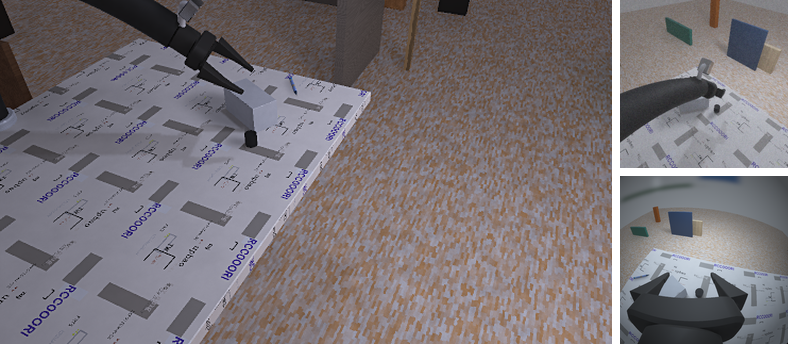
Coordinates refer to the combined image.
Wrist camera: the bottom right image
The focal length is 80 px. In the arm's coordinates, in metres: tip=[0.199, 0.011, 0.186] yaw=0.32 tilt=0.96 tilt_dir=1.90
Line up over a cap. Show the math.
Cap: at (699, 292)
Where the gripper would land if it went straight down: (692, 294)
Offset right in the image: about 0.024 m
Offset up in the image: about -0.003 m
Image right, in the arm's axes = (cos(yaw), sin(yaw)) = (cos(0.32), sin(0.32)) = (0.949, 0.315)
Image up, in the arm's axes = (-sin(yaw), cos(yaw)) = (-0.315, 0.949)
Move = offset right * image right + offset up * image up = 0.024 * (0.949, 0.315) + (-0.003) * (-0.315, 0.949) = (0.024, 0.005) m
New position = tip + move = (0.199, 0.011) + (0.024, 0.005) = (0.223, 0.016) m
Distance to move = sqrt(0.024^2 + 0.005^2) = 0.025 m
Lined up before moving (within 0.02 m)? 0.025 >= 0.02, so no
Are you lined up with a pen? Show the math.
Pen: at (641, 276)
Where the gripper would land if it went straight down: (692, 294)
Offset right in the image: about -0.239 m
Offset up in the image: about 0.057 m
Image right, in the arm's axes = (cos(yaw), sin(yaw)) = (cos(0.32), sin(0.32)) = (0.949, 0.315)
Image up, in the arm's axes = (-sin(yaw), cos(yaw)) = (-0.315, 0.949)
Move = offset right * image right + offset up * image up = -0.239 * (0.949, 0.315) + 0.057 * (-0.315, 0.949) = (-0.245, -0.021) m
New position = tip + move = (0.199, 0.011) + (-0.245, -0.021) = (-0.046, -0.010) m
Distance to move = sqrt((-0.245)^2 + (-0.021)^2) = 0.246 m
Lined up (within 0.02 m)? 0.246 >= 0.02, so no
